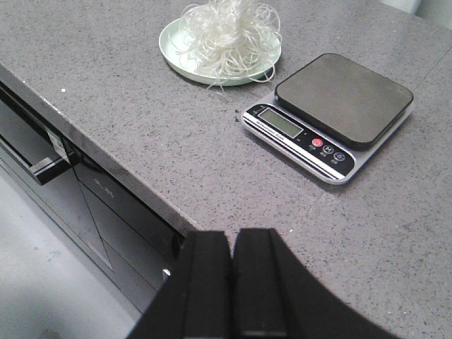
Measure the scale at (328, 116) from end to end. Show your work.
True span ≈ 14.2 cm
Endpoints: (291, 75), (374, 152)
Span in pixels = √((374 − 291)² + (152 − 75)²) = 113 px
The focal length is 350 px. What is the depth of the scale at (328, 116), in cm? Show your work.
Distance from the camera = focal length × true span / span in pixels = 350 × 14.2 / 113 = 44.0 cm
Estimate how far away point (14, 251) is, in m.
1.201
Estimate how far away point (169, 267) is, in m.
0.562
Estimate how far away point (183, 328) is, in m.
0.070
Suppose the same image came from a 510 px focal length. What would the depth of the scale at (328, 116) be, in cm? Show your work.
Distance from the camera = focal length × true span / span in pixels = 510 × 14.2 / 113 = 64.1 cm
